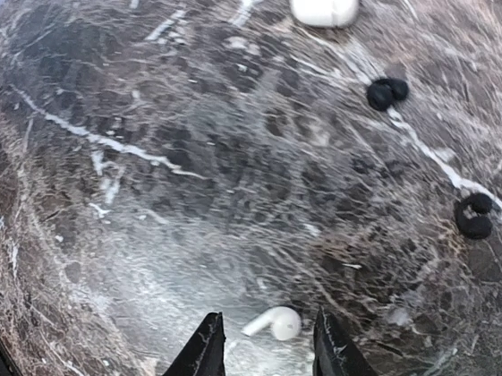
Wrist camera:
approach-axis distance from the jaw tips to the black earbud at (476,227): 4.9 centimeters.
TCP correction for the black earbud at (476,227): Right: 11.1 centimeters; up: 0.1 centimeters.
